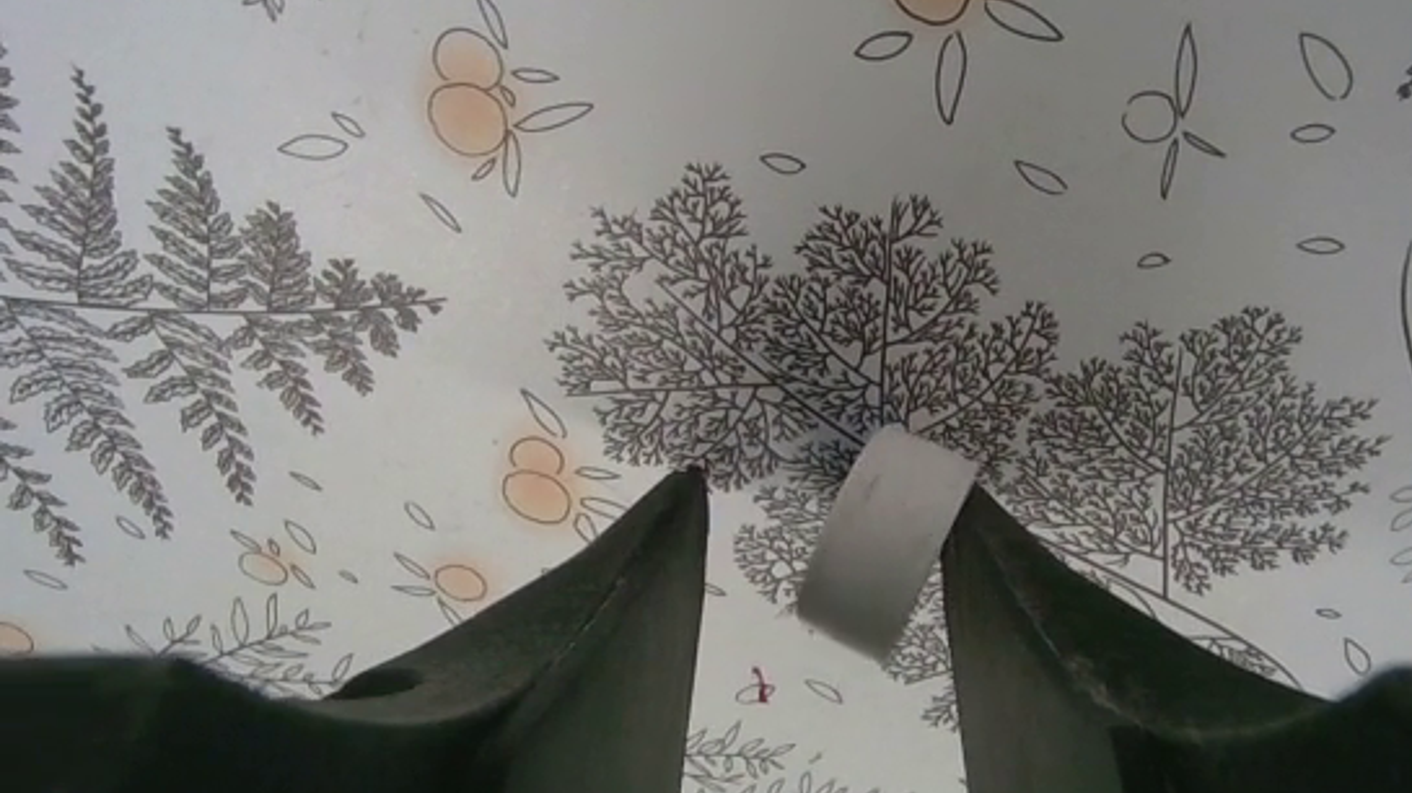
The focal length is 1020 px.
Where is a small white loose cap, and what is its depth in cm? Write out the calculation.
Location: (882, 540)
Opposite edges: (829, 515), (932, 564)
Size in the image = √((932 - 829)² + (564 - 515)²) = 114 px
Actual size ≈ 1.6 cm
Distance from the camera = focal length · actual size / size in the image = 1020 · 1.6 / 114 = 14.3 cm
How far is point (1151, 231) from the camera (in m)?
0.133
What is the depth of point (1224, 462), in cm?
15.0
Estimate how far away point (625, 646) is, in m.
0.091
